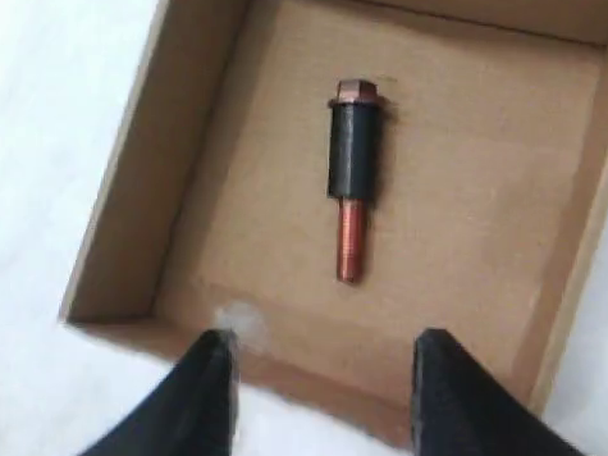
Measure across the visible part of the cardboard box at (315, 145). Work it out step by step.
True size ≈ 14.8 cm
Opposite edges: (134, 88), (598, 235)
Apparent size = sqrt((598 - 134)^2 + (235 - 88)^2) = 487 px
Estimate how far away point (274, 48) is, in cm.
25.0
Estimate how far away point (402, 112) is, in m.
0.23
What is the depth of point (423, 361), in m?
0.11
